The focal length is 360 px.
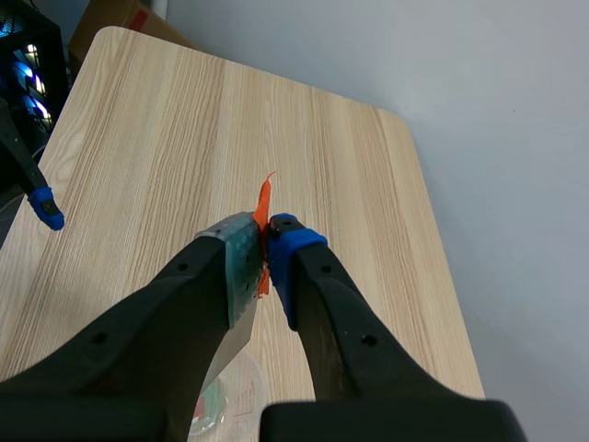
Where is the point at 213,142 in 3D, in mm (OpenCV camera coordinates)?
(-128, -114, 536)

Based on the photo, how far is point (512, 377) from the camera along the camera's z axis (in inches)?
41.54

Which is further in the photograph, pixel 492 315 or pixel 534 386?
pixel 534 386

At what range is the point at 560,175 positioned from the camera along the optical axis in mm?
672

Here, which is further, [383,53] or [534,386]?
[534,386]

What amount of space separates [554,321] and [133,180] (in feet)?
3.179

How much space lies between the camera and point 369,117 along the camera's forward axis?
28.33 inches

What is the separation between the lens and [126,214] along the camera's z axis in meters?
0.430

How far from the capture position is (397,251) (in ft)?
1.855

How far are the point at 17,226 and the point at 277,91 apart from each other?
446 millimetres

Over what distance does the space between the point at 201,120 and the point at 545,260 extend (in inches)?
30.33

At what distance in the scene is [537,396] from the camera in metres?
1.040

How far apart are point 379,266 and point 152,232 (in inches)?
12.56

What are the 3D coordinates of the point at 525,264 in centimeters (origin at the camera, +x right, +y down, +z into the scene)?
(51.6, 10.5, 81.8)

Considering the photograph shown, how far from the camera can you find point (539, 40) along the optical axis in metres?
0.575

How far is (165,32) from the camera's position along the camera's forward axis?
0.831 meters

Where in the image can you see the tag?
[262,235]
